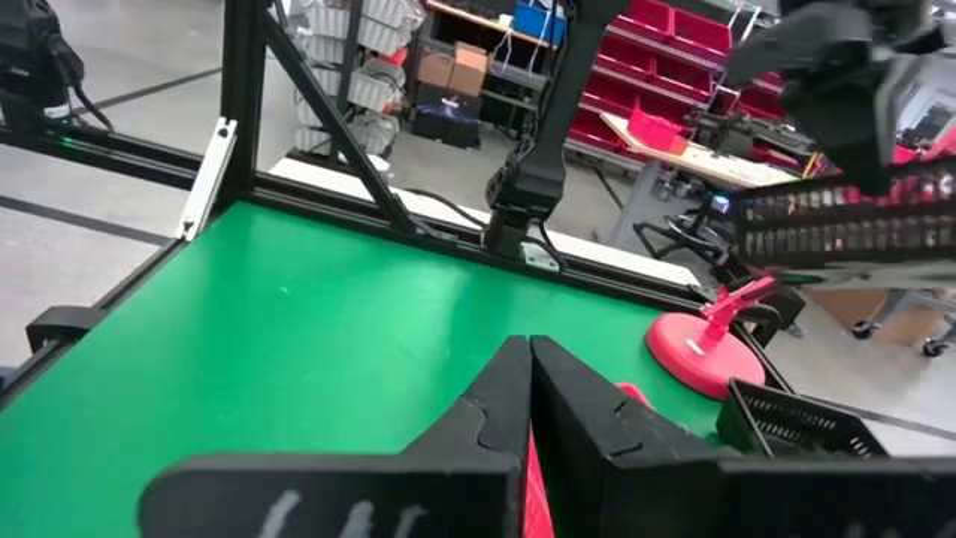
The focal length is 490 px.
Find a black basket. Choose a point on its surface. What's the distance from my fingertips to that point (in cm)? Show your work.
Where the fingertips would meet: pixel (525, 353), depth ≈ 10.9 cm
Black basket: pixel (774, 425), depth ≈ 51.0 cm
Ahead = object depth - fingertip depth = 51.0 - 10.9 = 40.1 cm
Right of the fingertips ≈ 30.4 cm
Down from the fingertips ≈ 14.5 cm
Total distance = √(ahead² + right² + down²) = √(40.1² + 30.4² + 14.5²) = 52.4 cm
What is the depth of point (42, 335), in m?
0.372
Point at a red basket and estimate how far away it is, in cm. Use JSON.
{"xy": [702, 36], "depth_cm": 360.1}
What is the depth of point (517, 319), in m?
0.569
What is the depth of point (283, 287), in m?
0.490
